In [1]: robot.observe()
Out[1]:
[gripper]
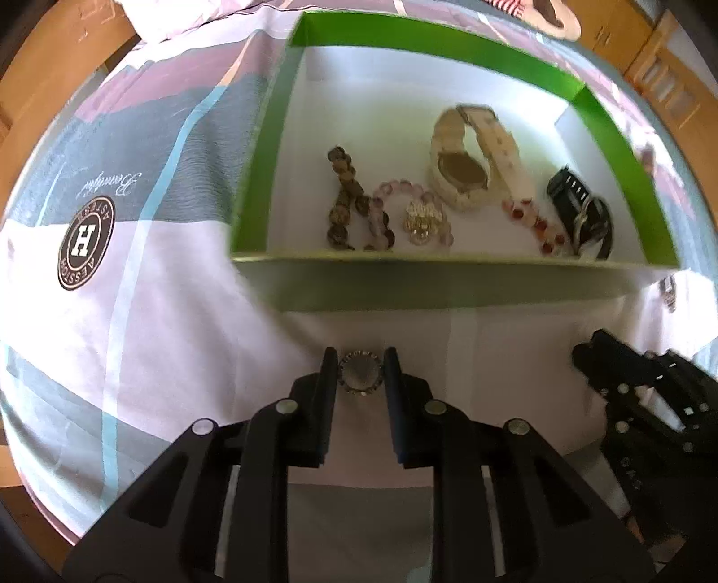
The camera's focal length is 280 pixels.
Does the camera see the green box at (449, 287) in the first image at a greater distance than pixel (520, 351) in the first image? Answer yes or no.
No

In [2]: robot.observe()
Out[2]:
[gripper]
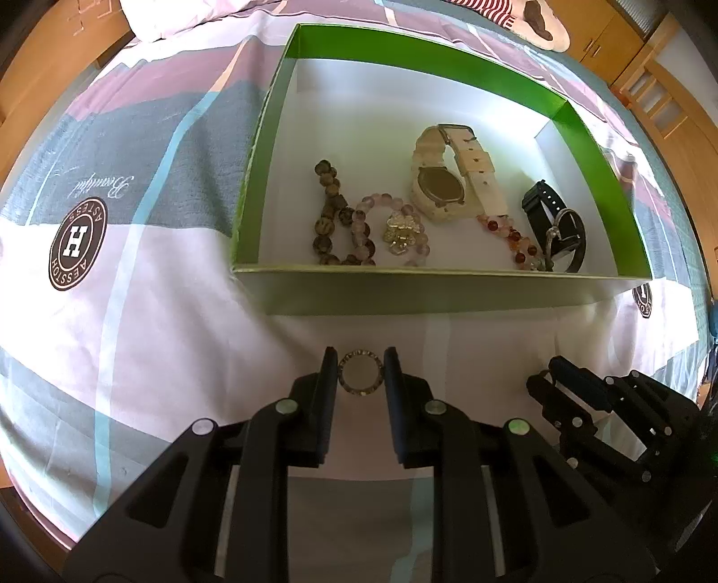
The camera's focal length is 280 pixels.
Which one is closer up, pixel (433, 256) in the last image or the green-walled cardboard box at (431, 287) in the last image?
green-walled cardboard box at (431, 287) in the last image

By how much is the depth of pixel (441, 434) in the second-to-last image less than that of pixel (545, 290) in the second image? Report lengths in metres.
0.055

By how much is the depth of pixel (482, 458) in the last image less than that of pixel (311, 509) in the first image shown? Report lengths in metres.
0.044

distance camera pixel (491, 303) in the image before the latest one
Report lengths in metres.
0.137

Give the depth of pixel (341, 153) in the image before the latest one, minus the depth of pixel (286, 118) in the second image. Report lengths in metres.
-0.044

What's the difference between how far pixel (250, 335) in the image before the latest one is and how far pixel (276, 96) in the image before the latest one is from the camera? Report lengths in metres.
0.033

